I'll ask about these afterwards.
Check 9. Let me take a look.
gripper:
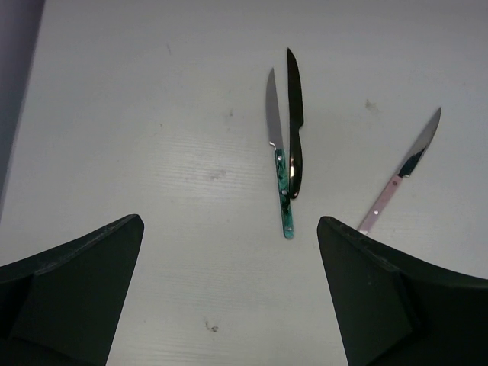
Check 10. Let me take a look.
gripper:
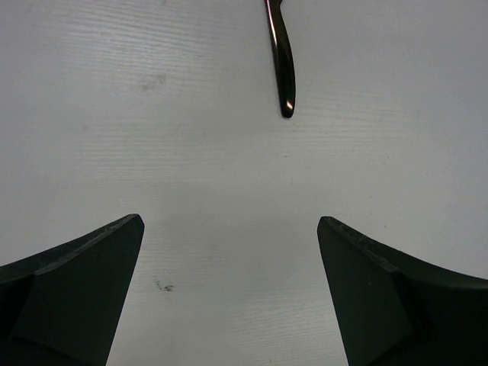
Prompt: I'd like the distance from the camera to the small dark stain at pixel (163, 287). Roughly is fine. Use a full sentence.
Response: The scene depth at the small dark stain at pixel (163, 287) is 28 cm.

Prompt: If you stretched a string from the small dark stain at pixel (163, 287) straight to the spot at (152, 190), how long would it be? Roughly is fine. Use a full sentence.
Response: Taking depth into account, the small dark stain at pixel (163, 287) and the spot at (152, 190) are 9 cm apart.

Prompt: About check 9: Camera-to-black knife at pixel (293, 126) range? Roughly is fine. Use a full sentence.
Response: Along the camera's viewing axis, the black knife at pixel (293, 126) is 39 cm out.

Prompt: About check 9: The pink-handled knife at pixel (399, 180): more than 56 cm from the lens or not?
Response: No

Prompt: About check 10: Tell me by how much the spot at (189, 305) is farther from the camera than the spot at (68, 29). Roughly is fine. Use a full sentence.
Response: From the viewpoint, the spot at (189, 305) is farther than the spot at (68, 29) by approximately 6 cm.

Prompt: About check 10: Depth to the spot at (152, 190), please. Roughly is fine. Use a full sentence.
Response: In camera coordinates, the spot at (152, 190) has a depth of 26 cm.

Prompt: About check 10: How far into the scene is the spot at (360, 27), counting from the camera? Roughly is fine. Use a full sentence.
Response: The spot at (360, 27) appears at a camera distance of 27 cm.

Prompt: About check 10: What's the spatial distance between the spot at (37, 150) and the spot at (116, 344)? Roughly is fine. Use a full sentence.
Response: The distance separating the spot at (37, 150) and the spot at (116, 344) is roughly 19 cm.

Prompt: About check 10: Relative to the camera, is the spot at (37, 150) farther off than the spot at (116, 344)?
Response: No

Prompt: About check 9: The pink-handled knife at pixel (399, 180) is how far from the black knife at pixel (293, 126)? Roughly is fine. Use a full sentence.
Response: The pink-handled knife at pixel (399, 180) lies at a distance from the black knife at pixel (293, 126) of about 15 cm.

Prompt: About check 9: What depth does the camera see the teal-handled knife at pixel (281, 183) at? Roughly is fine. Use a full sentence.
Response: The z-distance from the camera to the teal-handled knife at pixel (281, 183) is 38 cm.

